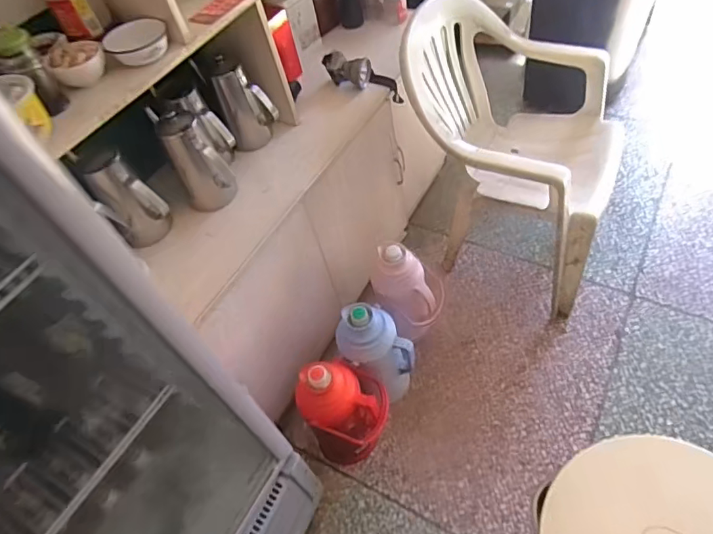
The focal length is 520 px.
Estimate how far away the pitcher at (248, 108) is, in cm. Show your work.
Endpoints: (220, 54), (262, 147)
Real size: about 25.0 cm
Size in pixels = sqrt((262 - 220)^2 + (147 - 54)^2) = 102 px
Depth = focal length * real size / size in pixels = 520 * 25.0 / 102 = 127.5 cm
